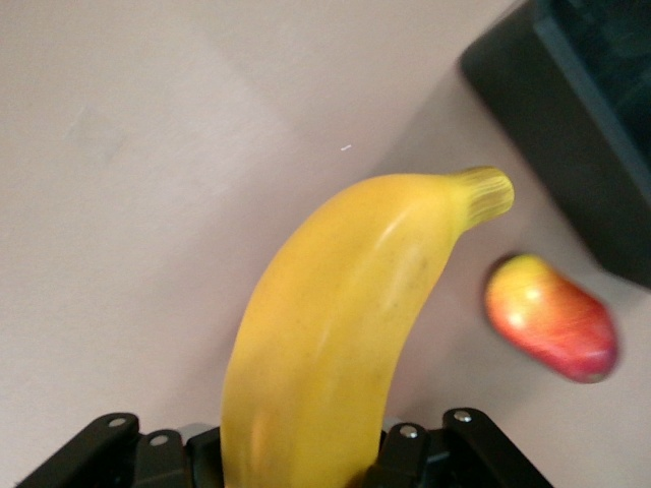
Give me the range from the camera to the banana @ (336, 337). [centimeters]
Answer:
9.3 cm
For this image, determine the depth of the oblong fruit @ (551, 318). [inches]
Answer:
10.6 in
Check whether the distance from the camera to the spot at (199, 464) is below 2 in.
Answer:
no
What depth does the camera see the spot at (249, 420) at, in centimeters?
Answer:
9.8 cm
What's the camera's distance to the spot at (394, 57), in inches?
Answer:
10.6 in
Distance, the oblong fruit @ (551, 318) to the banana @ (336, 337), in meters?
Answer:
0.233 m
